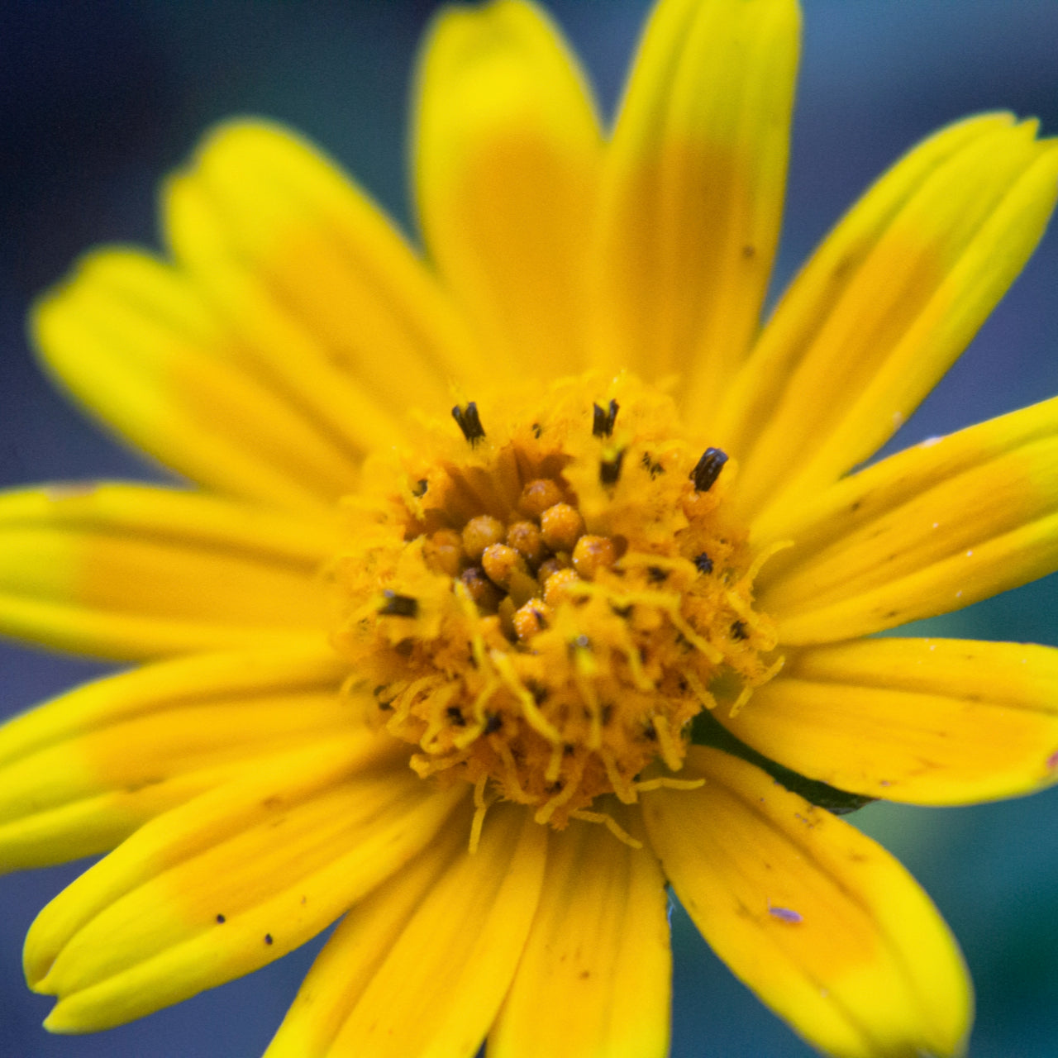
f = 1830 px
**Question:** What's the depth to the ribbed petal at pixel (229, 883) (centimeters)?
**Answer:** 4.1 centimeters

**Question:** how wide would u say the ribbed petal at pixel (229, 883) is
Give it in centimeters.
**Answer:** 0.4 centimeters

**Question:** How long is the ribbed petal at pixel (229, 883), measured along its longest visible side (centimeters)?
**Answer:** 1.0 centimeters

